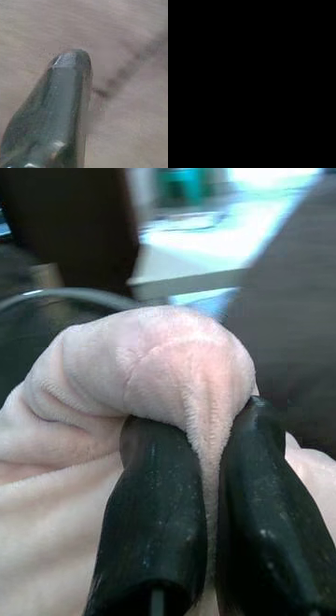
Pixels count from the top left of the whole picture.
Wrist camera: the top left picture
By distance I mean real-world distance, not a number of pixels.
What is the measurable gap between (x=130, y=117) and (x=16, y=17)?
0.21 meters

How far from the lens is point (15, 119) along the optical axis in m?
0.07

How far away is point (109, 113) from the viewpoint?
40.7 centimetres

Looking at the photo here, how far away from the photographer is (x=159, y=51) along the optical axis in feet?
1.68

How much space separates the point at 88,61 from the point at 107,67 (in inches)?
15.61

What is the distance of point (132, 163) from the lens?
0.35 m

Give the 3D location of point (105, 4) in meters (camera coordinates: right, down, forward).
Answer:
(0.039, -0.148, 0.534)

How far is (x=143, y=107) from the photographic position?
1.327 feet

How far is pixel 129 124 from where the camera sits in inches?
15.31

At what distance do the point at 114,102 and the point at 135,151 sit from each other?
0.08m

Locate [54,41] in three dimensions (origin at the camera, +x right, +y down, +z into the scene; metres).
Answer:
(-0.043, -0.061, 0.414)

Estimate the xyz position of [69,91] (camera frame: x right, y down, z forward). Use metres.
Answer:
(-0.003, 0.002, 0.068)

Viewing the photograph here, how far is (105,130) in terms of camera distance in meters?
0.39

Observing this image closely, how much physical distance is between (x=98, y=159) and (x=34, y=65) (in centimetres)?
14.2

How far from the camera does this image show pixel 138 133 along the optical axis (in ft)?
1.24

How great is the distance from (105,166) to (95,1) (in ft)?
0.96

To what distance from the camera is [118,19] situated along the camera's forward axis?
0.55 meters
